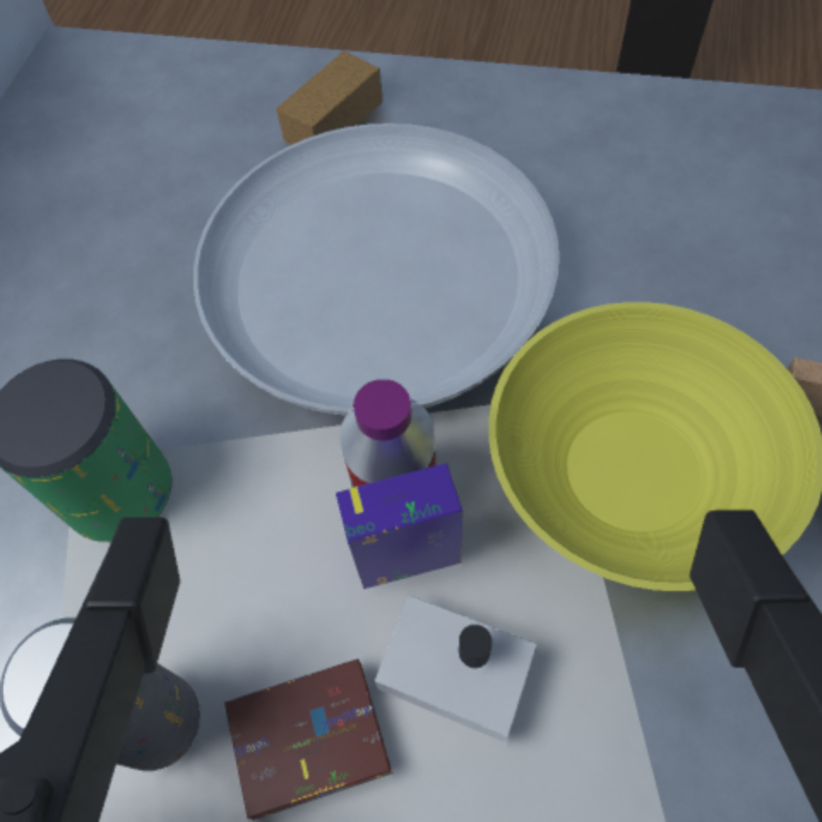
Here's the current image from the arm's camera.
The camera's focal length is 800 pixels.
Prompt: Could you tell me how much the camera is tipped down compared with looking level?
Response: 61 deg

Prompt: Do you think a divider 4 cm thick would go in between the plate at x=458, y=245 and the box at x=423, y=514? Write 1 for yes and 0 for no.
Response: 1

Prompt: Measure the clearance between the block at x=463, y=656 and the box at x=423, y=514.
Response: 2 cm

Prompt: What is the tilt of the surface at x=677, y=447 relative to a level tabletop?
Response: 0 deg

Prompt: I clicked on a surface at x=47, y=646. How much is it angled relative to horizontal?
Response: 0 deg

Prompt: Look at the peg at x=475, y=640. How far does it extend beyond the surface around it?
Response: 3 cm

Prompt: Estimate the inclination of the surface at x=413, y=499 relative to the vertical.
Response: 90 deg

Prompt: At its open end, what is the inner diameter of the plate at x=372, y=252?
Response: 25 cm

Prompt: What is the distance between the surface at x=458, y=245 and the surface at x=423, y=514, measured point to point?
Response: 26 cm

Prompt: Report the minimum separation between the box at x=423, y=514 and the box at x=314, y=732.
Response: 4 cm

